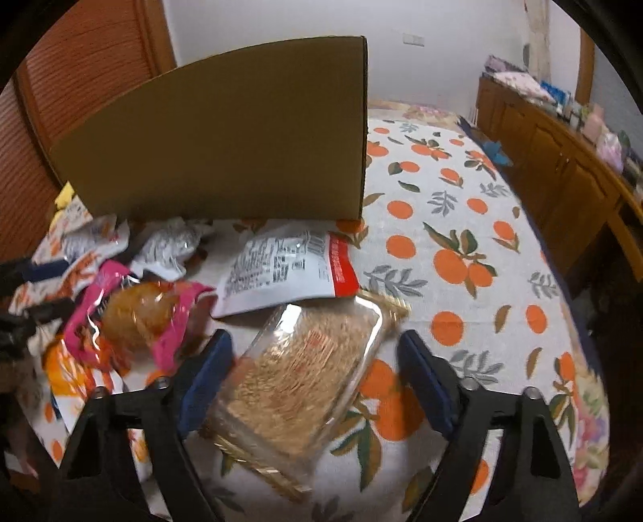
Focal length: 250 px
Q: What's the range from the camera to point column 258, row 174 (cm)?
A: Around 14.9 cm
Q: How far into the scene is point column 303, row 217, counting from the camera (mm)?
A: Around 178 mm
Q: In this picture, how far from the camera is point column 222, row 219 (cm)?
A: Around 18.8 cm
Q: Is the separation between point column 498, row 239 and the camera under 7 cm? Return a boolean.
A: False
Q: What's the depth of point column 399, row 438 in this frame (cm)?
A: Around 9.0 cm
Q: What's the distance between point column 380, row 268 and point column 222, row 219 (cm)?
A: Around 12.8 cm
